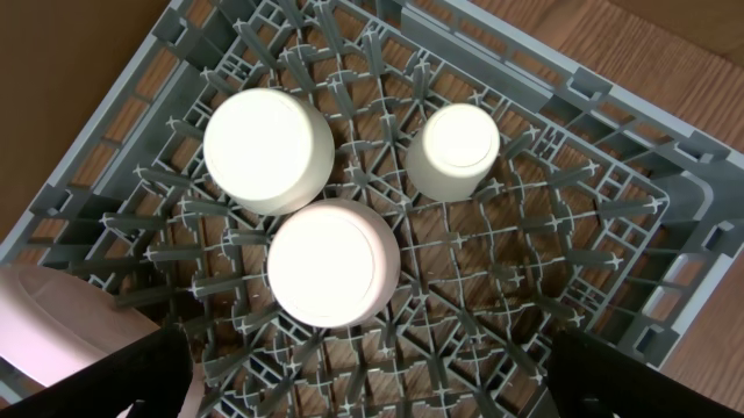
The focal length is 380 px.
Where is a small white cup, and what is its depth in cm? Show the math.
Position in the image: (270, 149)
Edge pixels: (210, 123), (326, 181)
Span in pixels = sqrt((326 - 210)^2 + (181 - 123)^2) = 130 px
True span: about 11.2 cm
Depth = focal length * true span / span in pixels = 380 * 11.2 / 130 = 32.7 cm
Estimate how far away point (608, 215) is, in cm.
35.4
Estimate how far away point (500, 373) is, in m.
0.357
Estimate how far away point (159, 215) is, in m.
0.407
